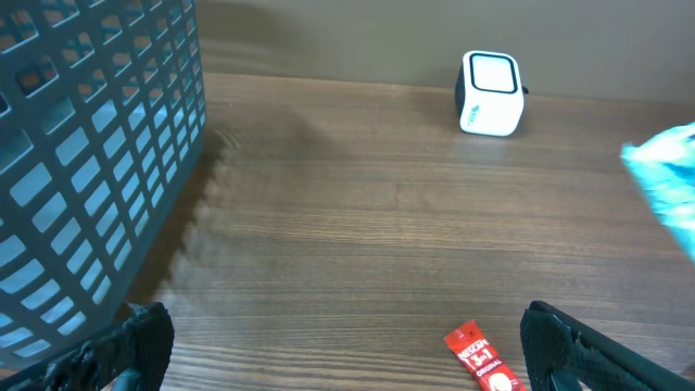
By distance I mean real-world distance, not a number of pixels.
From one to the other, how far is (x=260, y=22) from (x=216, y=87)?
0.436ft

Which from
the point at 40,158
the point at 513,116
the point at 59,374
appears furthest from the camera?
the point at 513,116

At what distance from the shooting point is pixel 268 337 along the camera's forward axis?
0.30 m

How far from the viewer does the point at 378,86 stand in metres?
0.65

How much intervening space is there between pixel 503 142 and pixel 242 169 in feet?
1.28

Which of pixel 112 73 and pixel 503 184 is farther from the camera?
pixel 503 184

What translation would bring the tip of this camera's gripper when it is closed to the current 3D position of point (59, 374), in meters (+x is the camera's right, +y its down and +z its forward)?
(-0.049, -0.003, -0.034)

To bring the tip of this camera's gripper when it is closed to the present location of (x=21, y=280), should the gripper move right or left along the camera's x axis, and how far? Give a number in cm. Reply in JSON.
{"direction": "left", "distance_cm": 18.2}

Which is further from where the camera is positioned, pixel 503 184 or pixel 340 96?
pixel 340 96

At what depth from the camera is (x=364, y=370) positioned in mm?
289

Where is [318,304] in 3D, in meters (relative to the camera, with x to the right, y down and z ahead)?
(-0.028, 0.101, 0.329)

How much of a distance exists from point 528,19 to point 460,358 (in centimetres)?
56.0

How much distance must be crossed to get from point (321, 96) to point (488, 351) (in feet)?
1.53

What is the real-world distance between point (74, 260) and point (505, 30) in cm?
66.7

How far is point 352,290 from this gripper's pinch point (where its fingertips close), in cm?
25.4

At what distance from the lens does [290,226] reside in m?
0.40

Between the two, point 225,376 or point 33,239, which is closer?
point 33,239

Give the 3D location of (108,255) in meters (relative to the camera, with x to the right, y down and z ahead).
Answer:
(-0.184, 0.046, 0.267)

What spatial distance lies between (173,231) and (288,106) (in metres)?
0.29

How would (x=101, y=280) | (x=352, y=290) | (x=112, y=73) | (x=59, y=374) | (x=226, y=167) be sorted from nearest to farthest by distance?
1. (x=59, y=374)
2. (x=112, y=73)
3. (x=101, y=280)
4. (x=352, y=290)
5. (x=226, y=167)

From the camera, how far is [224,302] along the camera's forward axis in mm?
324

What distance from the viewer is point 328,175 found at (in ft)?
1.52

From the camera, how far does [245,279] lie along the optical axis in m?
0.34

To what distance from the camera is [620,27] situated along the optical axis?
592 millimetres

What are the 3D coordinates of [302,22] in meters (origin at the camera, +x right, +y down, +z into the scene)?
(-0.078, -0.294, 0.592)

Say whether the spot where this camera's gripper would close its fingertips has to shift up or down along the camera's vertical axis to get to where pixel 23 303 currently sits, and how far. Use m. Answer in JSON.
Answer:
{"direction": "down", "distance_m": 0.029}

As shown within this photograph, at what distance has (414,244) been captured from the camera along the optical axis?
0.39m
